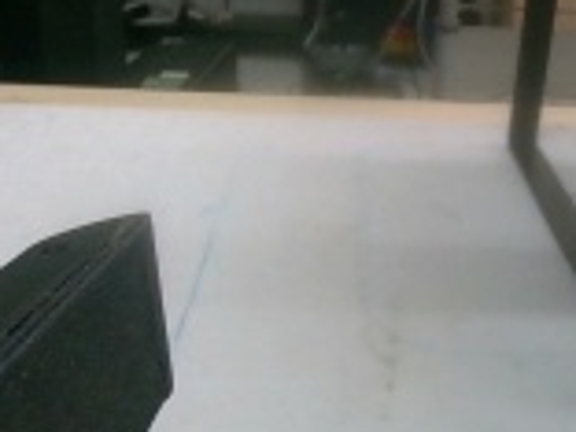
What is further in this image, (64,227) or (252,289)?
(64,227)

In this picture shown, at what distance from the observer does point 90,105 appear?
1.434 feet

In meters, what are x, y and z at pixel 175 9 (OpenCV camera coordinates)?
(-0.324, -0.626, 2.519)

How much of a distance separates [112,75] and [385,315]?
1997 millimetres

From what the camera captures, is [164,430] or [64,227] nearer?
[164,430]

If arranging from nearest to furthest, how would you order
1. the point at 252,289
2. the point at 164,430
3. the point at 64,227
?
the point at 164,430
the point at 252,289
the point at 64,227

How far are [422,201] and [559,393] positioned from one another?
0.126 meters

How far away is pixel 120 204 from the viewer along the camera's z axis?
32.9cm

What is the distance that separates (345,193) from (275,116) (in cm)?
9.6

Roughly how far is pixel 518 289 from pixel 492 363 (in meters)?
0.044

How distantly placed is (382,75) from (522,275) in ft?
5.377

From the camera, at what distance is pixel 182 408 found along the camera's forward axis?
21.7 cm

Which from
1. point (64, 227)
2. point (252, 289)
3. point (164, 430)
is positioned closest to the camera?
point (164, 430)

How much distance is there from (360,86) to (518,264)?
1646mm

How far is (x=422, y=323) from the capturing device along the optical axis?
24.8 cm

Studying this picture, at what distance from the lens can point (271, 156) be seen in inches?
14.58

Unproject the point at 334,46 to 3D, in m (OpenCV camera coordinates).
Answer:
(0.119, -0.418, 1.979)

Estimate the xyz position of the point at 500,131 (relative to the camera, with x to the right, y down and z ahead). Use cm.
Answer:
(10.9, -4.3, 39.8)

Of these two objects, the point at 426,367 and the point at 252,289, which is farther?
the point at 252,289

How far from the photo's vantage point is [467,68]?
4.918 feet

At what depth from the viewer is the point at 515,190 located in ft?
1.095

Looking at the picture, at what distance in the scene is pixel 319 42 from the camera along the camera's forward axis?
6.695 feet

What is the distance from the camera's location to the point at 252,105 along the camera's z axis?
43.0cm
